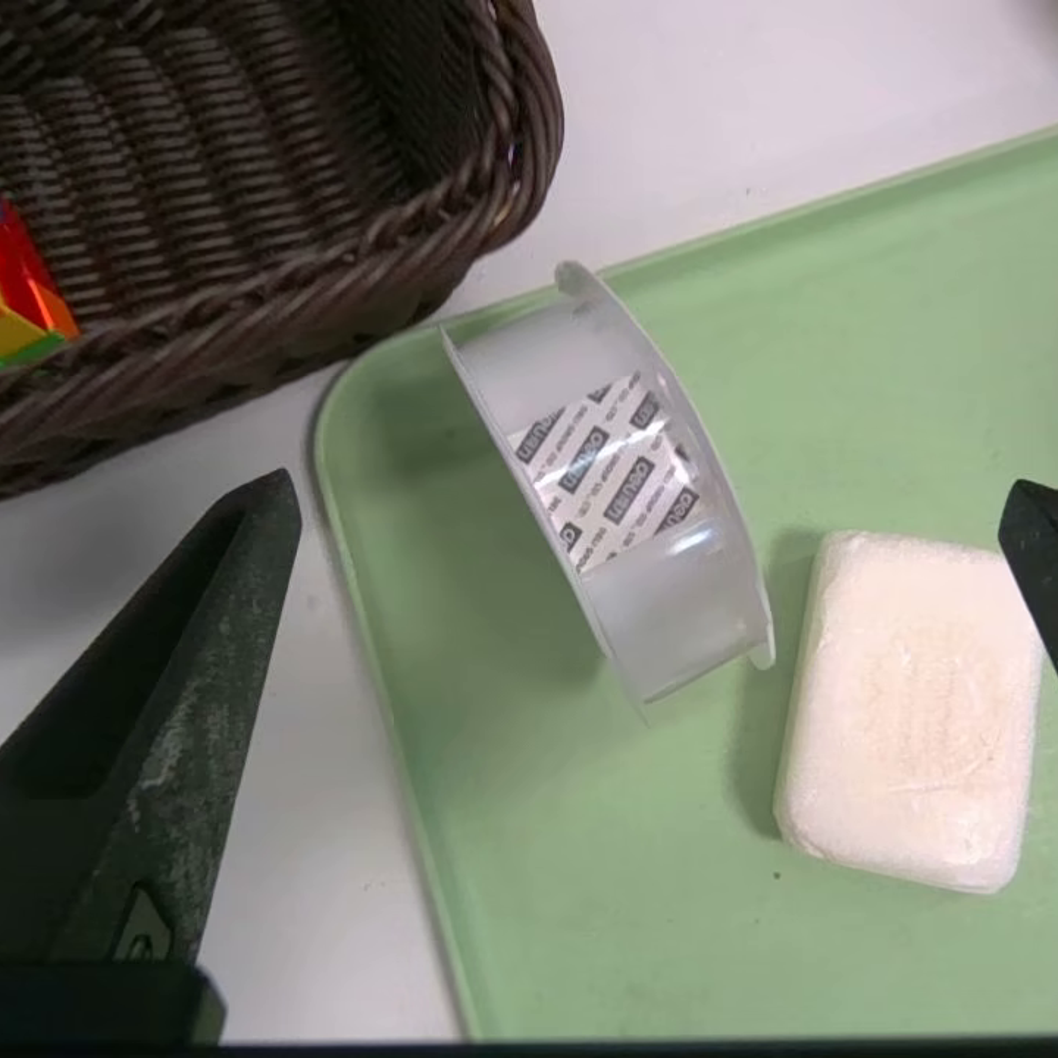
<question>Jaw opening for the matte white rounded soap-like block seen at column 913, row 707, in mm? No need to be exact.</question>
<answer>60 millimeters</answer>
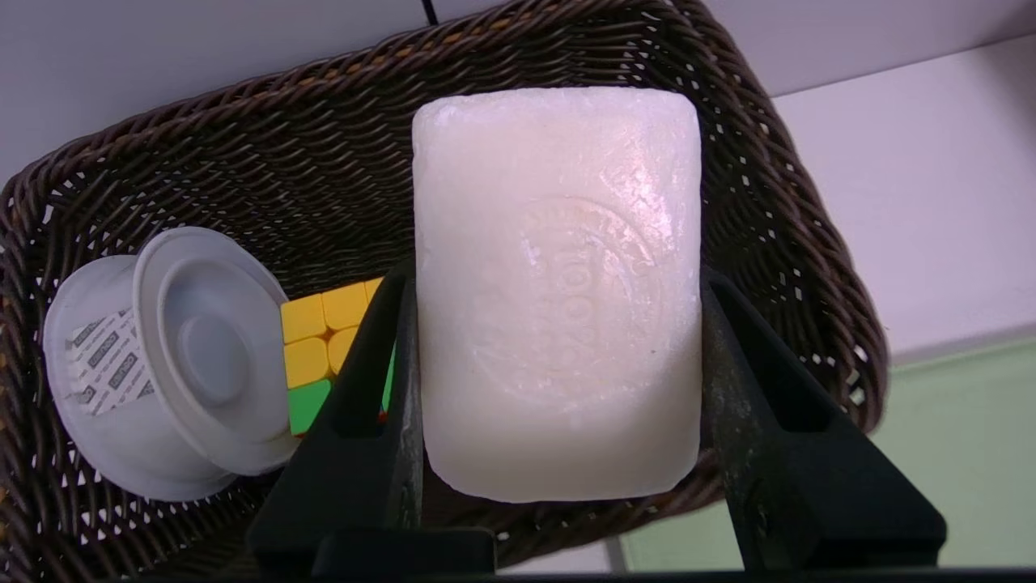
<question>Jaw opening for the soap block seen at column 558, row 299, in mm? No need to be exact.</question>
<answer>61 millimeters</answer>
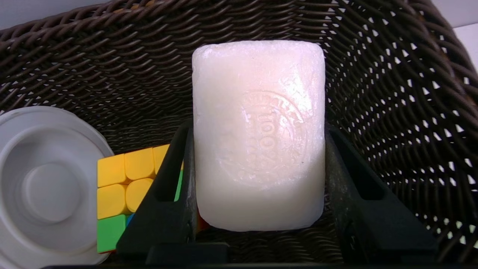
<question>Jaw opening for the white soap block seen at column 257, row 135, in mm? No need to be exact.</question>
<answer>61 millimeters</answer>
